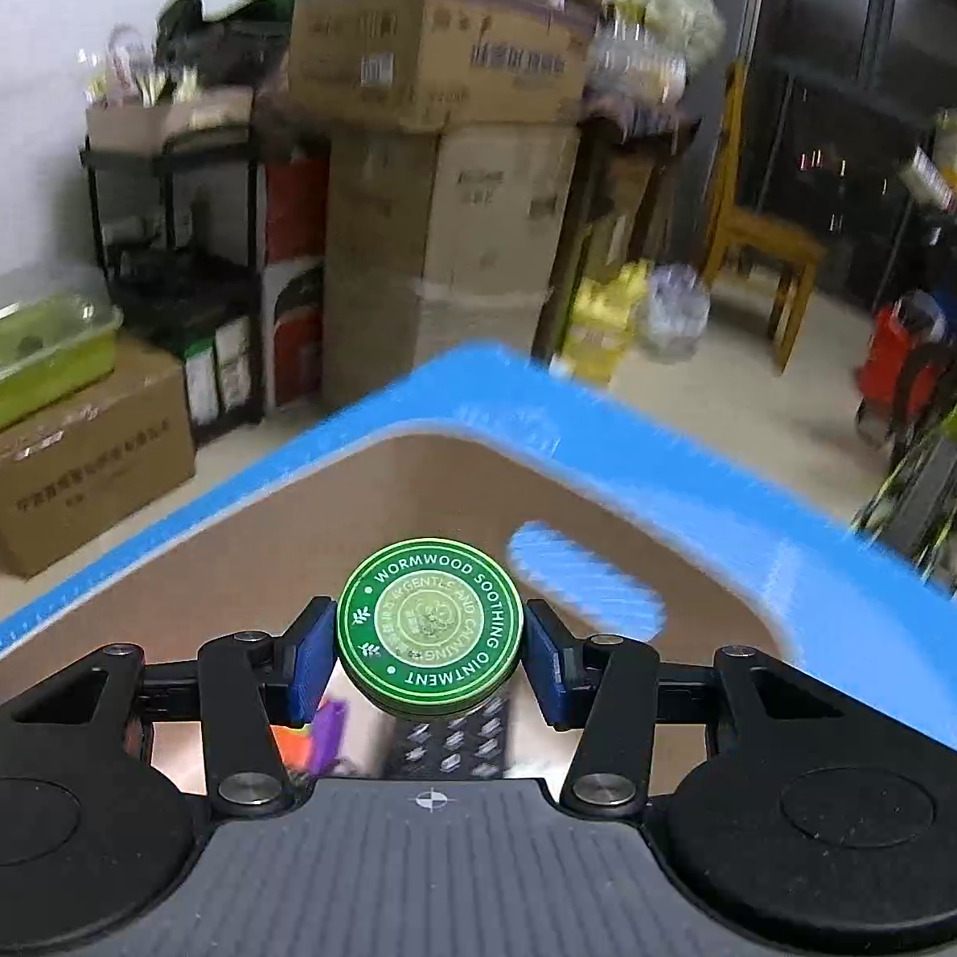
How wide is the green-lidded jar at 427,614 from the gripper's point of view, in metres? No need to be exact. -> 0.04 m, roughly.
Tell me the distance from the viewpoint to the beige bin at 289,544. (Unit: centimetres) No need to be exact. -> Depth: 25 cm.
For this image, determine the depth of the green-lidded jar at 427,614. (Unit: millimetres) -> I'd estimate 125 mm.
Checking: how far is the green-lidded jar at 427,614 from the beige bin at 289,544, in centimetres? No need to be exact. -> Looks like 14 cm.
